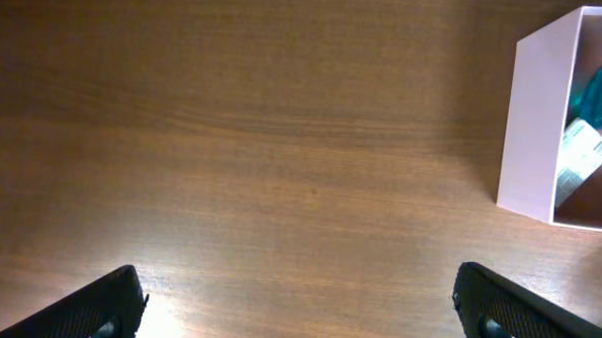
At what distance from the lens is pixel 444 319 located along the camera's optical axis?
0.394m

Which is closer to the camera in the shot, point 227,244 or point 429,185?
point 429,185

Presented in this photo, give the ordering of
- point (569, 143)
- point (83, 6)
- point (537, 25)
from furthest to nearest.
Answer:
point (83, 6), point (537, 25), point (569, 143)

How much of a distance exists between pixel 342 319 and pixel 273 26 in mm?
366

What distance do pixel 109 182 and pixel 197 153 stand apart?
124 millimetres

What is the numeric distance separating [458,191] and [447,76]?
0.444 ft

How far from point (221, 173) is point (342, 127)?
159 mm

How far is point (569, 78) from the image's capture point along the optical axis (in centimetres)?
28.0

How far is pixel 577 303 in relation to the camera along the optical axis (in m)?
0.379

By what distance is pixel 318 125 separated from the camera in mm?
395

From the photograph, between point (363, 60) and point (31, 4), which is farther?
point (31, 4)

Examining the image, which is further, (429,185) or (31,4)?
(31,4)

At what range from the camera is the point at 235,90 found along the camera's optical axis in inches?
15.80

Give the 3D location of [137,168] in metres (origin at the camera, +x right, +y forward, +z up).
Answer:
(-0.209, 0.418, 0.001)

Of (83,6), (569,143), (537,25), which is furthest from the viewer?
(83,6)

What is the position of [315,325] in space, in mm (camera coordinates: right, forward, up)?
(18, 408, -194)

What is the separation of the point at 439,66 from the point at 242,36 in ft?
0.776

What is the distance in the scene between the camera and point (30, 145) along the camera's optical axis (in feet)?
1.411

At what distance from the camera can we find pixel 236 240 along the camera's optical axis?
412 mm

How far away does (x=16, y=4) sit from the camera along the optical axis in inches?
16.59

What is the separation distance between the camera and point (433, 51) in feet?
1.239

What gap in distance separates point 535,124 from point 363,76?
18.3 cm

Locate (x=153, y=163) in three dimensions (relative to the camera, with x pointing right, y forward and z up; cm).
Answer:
(-18.7, 41.6, 0.7)
